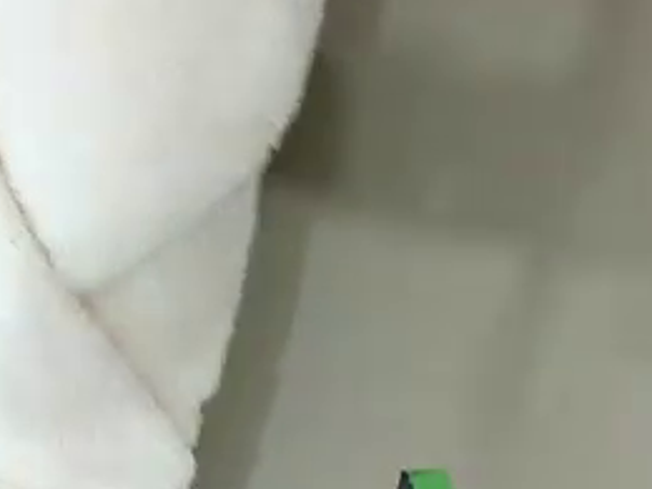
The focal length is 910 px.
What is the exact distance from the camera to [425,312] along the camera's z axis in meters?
0.225

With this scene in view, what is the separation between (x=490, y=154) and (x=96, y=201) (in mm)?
99

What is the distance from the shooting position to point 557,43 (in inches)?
8.06

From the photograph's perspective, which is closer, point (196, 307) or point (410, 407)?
point (196, 307)

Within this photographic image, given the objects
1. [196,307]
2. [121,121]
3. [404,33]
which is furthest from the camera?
[404,33]

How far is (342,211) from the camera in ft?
0.728

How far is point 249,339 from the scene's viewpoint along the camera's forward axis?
0.234 m

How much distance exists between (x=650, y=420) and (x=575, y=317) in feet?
0.115

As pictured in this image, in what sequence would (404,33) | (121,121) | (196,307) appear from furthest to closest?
1. (404,33)
2. (196,307)
3. (121,121)

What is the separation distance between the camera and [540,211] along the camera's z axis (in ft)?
0.705

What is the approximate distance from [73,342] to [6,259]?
0.066 feet

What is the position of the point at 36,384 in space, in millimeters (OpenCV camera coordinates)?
(-55, 27, 167)

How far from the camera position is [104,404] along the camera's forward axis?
17.2 cm

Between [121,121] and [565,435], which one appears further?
[565,435]

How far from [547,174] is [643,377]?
0.188 feet

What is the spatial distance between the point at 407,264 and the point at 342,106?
41 millimetres

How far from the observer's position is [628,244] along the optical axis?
0.213 meters

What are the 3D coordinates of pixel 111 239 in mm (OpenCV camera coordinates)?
(-38, -1, 157)

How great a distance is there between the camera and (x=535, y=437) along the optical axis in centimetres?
22.9

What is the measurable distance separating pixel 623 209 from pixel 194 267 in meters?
0.106

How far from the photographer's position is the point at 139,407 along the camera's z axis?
0.574 feet

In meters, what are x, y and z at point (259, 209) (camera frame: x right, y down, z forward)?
(-0.016, -0.009, 0.225)
